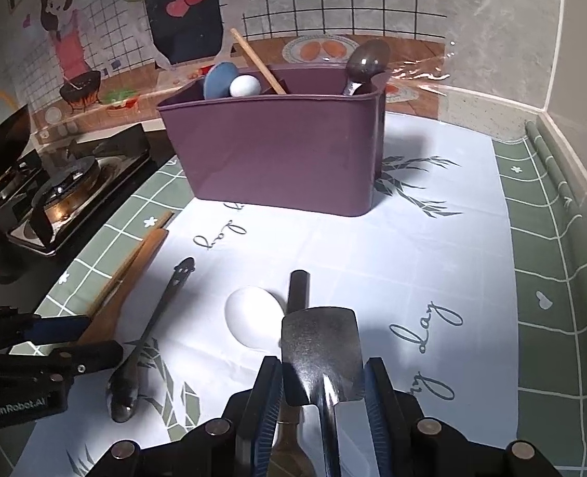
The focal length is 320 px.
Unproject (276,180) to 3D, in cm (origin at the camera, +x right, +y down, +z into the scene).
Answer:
(-1.5, -4.8, 26.0)

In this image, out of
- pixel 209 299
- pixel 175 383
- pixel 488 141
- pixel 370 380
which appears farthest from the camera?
pixel 488 141

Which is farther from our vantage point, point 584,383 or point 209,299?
point 209,299

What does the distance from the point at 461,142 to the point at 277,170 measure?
0.247 m

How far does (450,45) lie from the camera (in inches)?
12.60

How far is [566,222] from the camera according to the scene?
0.200 meters

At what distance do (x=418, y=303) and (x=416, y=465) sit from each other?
0.460 feet

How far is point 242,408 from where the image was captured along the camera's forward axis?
0.085m

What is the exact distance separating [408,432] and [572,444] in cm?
13.9

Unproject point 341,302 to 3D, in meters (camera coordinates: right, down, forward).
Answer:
(0.030, 0.040, 0.199)

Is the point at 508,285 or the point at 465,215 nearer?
the point at 508,285

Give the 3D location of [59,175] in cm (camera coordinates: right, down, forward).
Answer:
(-34.8, -10.7, 37.8)

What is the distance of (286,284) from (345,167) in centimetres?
9.4

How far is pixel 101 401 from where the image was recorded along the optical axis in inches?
6.48

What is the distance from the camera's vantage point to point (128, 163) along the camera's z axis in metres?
0.398

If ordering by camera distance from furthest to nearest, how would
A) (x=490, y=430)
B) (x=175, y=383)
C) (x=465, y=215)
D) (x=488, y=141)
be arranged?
(x=488, y=141), (x=465, y=215), (x=175, y=383), (x=490, y=430)

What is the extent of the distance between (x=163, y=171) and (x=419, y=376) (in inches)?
13.74

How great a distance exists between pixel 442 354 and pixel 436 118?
1.120 ft

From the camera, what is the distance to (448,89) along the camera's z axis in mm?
355

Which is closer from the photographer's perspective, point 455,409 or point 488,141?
point 455,409

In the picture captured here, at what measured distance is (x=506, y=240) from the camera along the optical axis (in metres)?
0.217

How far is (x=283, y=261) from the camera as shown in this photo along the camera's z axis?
234 millimetres

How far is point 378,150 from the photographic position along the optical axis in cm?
26.6
